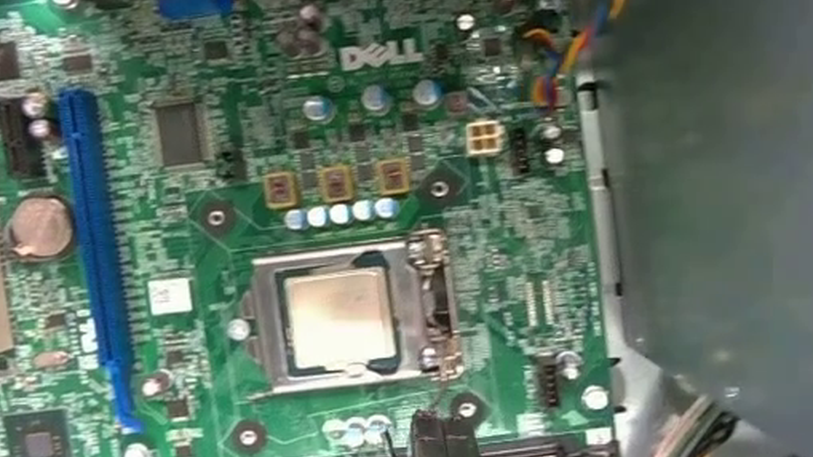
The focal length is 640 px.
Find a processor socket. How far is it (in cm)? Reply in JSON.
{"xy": [345, 317], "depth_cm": 20.8}
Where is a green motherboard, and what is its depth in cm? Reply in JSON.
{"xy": [339, 174], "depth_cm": 20.5}
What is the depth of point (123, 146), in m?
0.211
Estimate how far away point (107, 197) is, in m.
0.210
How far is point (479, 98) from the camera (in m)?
0.210
